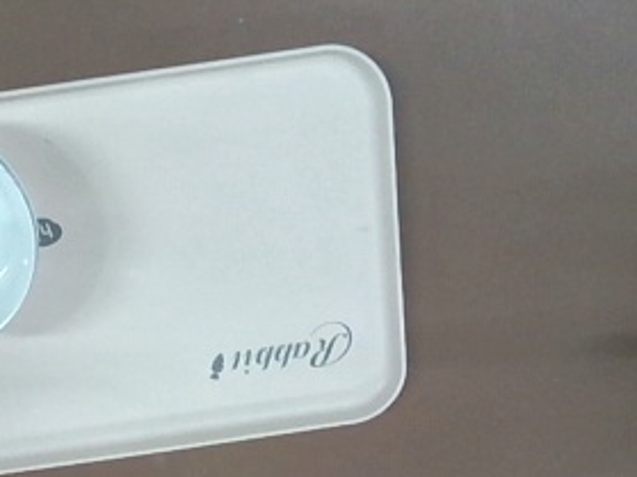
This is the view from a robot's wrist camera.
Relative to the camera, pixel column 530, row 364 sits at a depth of 562 mm.
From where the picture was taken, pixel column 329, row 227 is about 516 mm away.
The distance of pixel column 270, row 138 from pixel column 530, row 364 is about 215 mm.
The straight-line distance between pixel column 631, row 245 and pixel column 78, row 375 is 336 mm.
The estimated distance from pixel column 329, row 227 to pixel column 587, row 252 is 156 mm.
